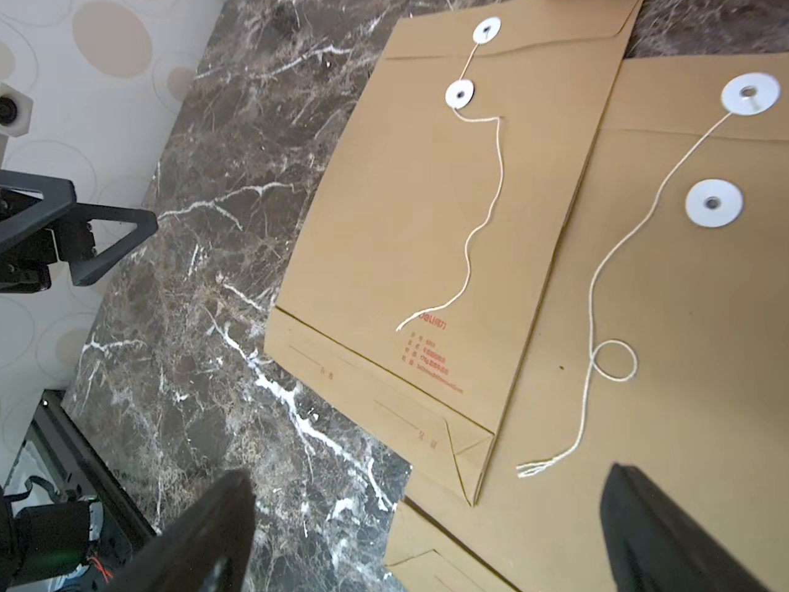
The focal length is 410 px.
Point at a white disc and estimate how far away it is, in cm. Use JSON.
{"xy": [714, 201], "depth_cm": 21.8}
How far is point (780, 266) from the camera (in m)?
0.196
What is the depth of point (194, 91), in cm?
66.6
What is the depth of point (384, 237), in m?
0.336
